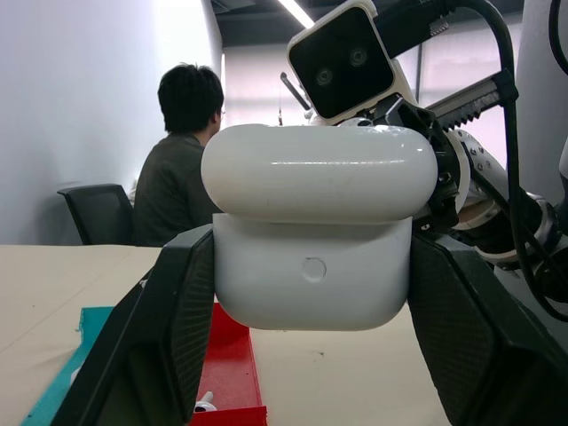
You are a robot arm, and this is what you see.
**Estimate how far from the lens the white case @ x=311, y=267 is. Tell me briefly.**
The estimated depth of the white case @ x=311, y=267 from the camera is 0.086 m.

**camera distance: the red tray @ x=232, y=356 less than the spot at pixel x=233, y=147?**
no

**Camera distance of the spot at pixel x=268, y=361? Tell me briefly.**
From where the picture was taken, the spot at pixel x=268, y=361 is about 0.344 m away.

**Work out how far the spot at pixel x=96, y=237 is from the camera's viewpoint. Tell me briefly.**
The z-distance from the camera to the spot at pixel x=96, y=237 is 0.949 m.

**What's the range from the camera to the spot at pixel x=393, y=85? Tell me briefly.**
From the viewpoint of this photo, the spot at pixel x=393, y=85 is 0.168 m away.

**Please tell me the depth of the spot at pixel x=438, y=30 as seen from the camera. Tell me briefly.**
In camera coordinates, the spot at pixel x=438, y=30 has a depth of 0.165 m.

